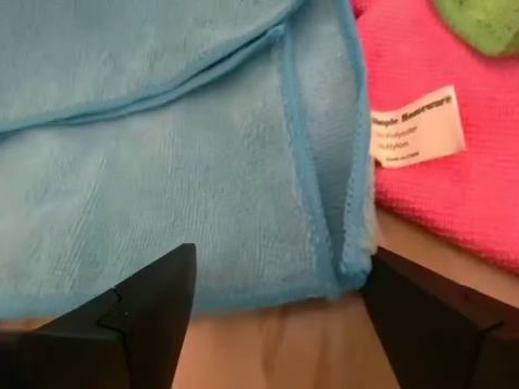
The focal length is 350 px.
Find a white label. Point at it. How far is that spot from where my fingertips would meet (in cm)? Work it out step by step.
Where the fingertips would meet: pixel (285, 256), depth ≈ 10.9 cm
White label: pixel (415, 126), depth ≈ 10.9 cm
Forward = object depth - fingertip depth = 10.9 - 10.9 = 0.0 cm
Right of the fingertips ≈ 4.1 cm
Down from the fingertips ≈ -4.0 cm
Distance = √(forward² + right² + down²) = √(0.0² + 4.1² + (-4.0)²) = 5.7 cm
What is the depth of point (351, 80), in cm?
11.9
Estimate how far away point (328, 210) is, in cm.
11.1
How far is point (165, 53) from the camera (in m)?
0.15
